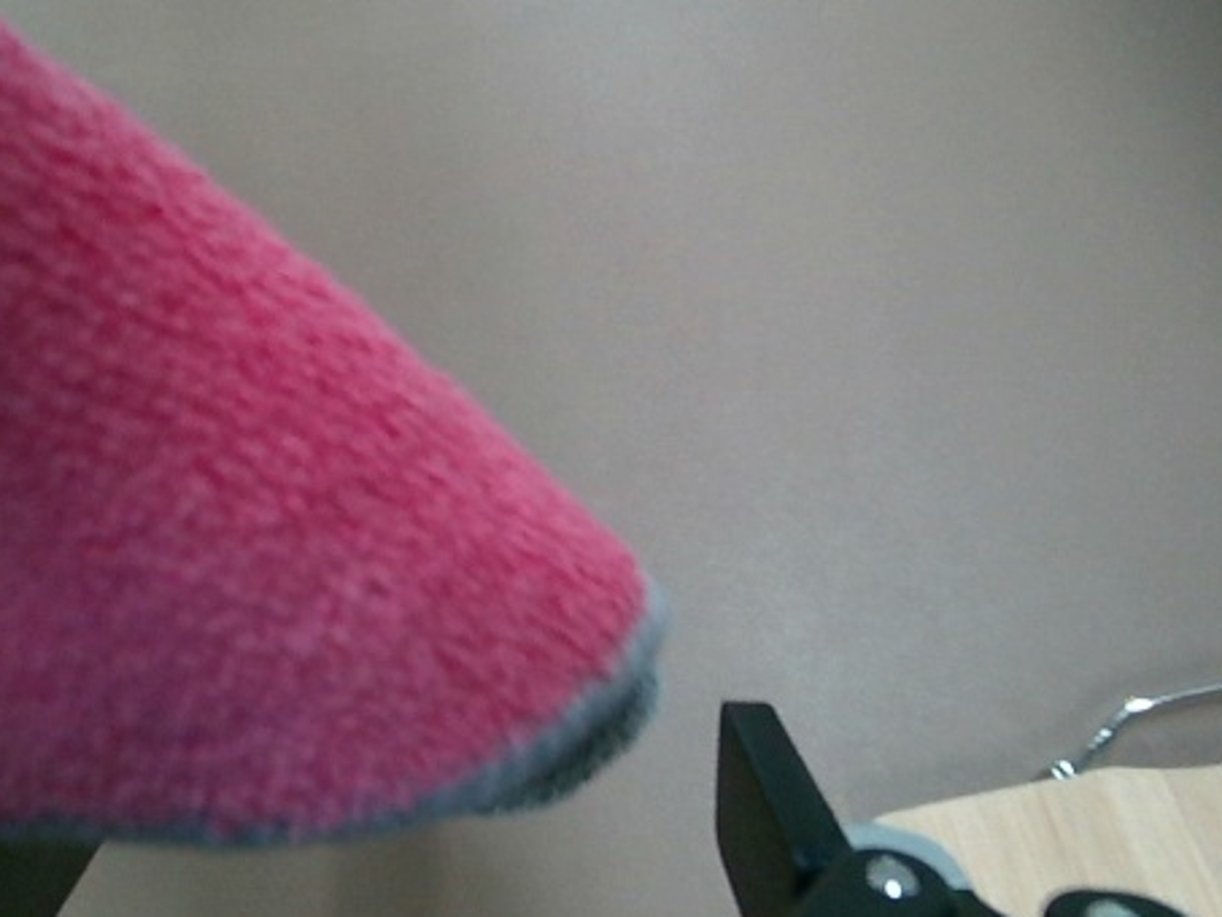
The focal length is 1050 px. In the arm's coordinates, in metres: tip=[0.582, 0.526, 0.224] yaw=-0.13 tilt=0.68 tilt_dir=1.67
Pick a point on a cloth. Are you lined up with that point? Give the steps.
Cloth: at (25, 484)
Where the gripper would land if lowered vertically: (420, 732)
Gap right in the picture ≈ -0.018 m
Gap up in the picture ≈ 0.008 m
Picture right, in the arm's axes = (cos(yaw), sin(yaw)) = (cos(-0.13), sin(-0.13)) = (0.992, -0.130)
Picture up, in the arm's axes = (-sin(yaw), cos(yaw)) = (0.130, 0.992)
Move = gap right * picture right + gap up * picture up = -0.018 * (0.992, -0.130) + 0.008 * (0.130, 0.992) = (-0.017, 0.010) m
Goal = tip + move = (0.582, 0.526) + (-0.017, 0.010) = (0.565, 0.536) m
Length of the move = sqrt((-0.017)^2 + 0.010^2) = 0.01972 m
Lined up (within 0.02 m)? 0.01972 < 0.02, so yes
